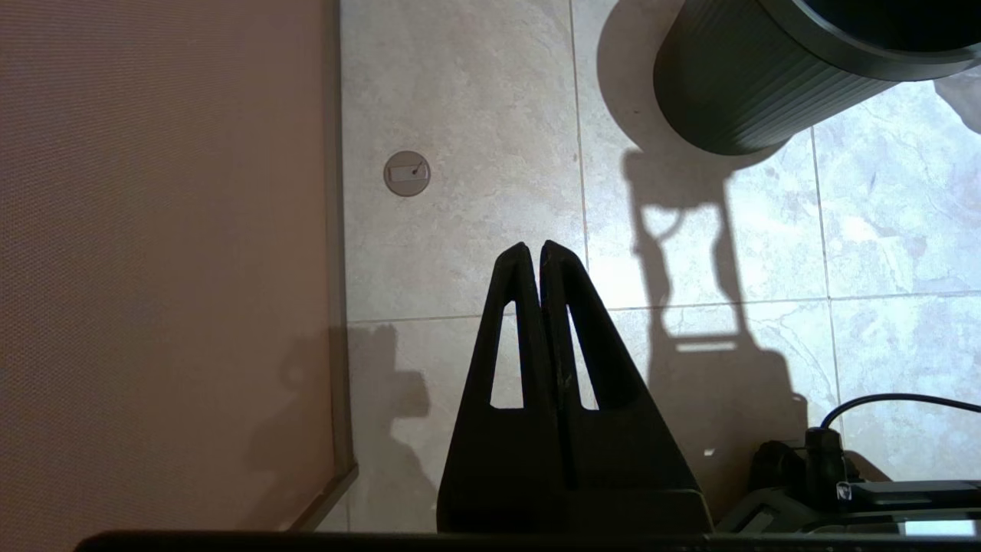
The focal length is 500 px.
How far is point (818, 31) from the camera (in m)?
0.356
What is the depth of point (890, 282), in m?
0.627
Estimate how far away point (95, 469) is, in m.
0.243
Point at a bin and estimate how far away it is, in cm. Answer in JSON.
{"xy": [736, 84], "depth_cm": 48.6}
